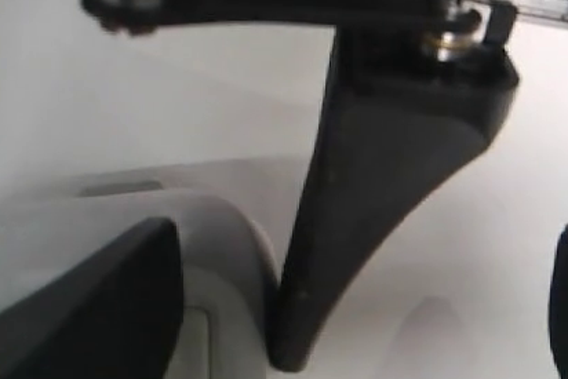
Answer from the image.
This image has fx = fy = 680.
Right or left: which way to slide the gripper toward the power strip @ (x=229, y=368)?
Left

